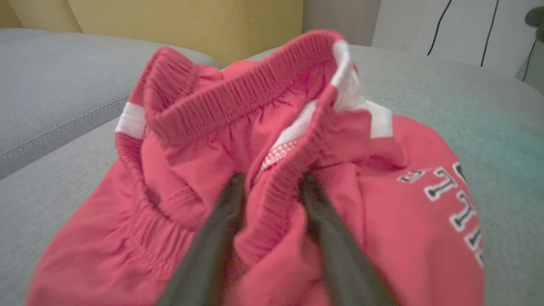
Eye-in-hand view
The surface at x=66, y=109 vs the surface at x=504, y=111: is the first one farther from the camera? Yes.
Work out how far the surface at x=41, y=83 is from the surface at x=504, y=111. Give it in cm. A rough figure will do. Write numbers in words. Sixty-nine centimetres.
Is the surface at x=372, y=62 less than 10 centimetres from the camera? No.
